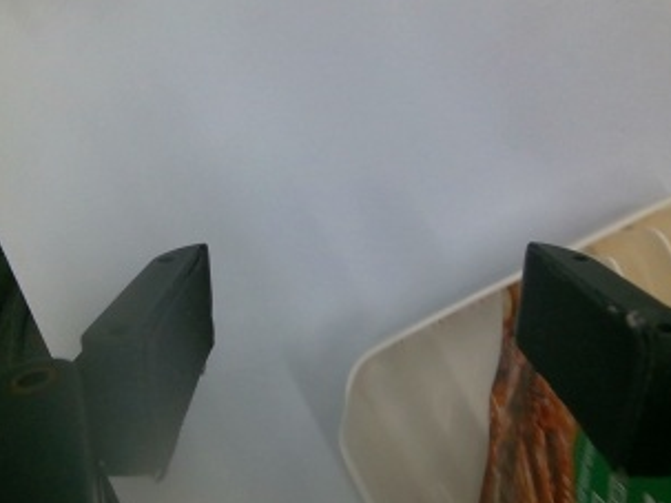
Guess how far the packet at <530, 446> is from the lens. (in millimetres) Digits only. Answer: 251
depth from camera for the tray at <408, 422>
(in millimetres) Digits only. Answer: 288
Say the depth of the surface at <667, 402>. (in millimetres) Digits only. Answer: 68
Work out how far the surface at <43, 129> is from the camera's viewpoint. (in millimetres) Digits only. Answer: 300
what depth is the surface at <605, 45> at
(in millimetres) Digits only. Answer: 280
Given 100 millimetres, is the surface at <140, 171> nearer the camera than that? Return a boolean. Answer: false
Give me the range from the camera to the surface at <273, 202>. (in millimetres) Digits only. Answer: 293
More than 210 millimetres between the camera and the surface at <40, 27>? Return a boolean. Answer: true
